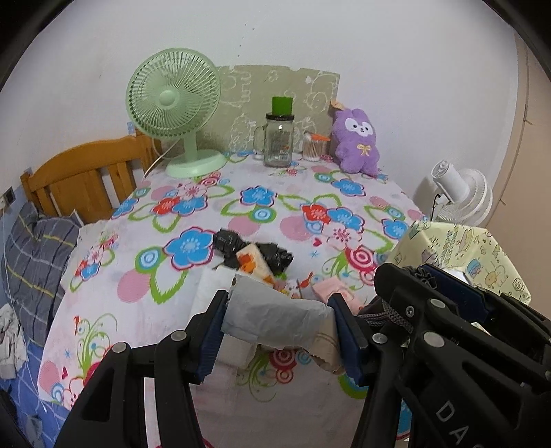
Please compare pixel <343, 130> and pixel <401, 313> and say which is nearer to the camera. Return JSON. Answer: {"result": "pixel <401, 313>"}
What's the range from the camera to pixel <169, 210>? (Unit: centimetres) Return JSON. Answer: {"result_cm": 37}
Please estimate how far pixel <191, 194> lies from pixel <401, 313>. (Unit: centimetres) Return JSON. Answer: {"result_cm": 43}
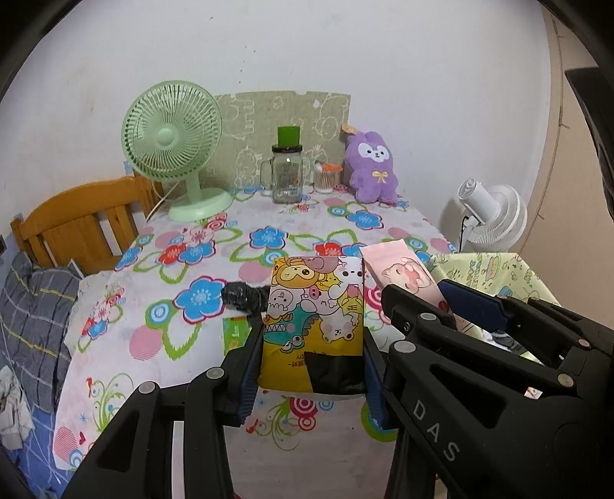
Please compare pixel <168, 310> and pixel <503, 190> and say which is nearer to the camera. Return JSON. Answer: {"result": "pixel <168, 310>"}
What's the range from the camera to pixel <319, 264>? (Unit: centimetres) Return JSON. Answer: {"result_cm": 12}
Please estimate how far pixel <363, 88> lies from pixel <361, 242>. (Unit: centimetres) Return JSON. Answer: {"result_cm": 47}
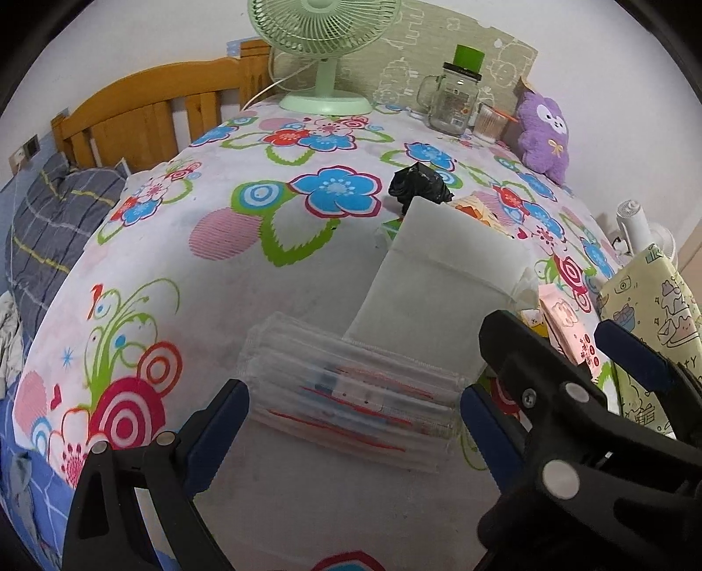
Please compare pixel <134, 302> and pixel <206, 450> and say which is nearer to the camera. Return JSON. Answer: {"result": "pixel <206, 450>"}
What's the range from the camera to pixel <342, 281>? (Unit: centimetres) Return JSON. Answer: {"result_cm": 16}
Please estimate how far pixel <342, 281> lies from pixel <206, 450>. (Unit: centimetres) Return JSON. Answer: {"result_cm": 12}
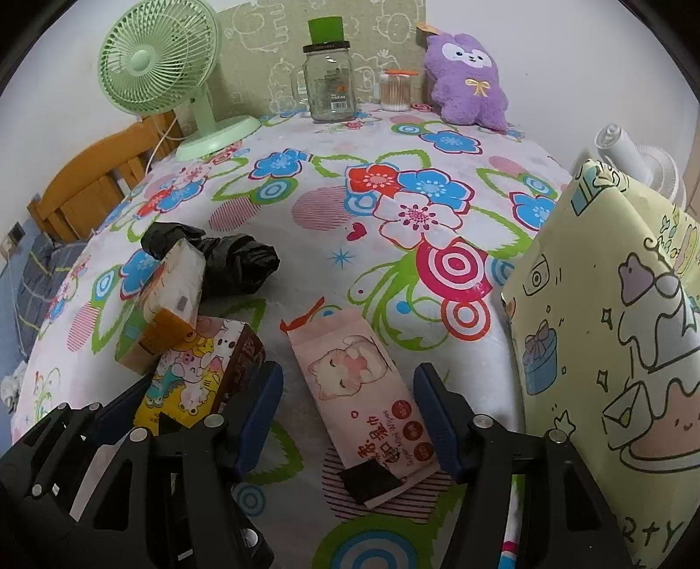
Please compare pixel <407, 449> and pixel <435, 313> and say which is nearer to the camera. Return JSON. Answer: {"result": "pixel <407, 449>"}
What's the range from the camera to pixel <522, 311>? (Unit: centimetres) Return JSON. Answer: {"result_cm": 11}
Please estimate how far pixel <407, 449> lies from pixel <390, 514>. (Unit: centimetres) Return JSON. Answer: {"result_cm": 3}
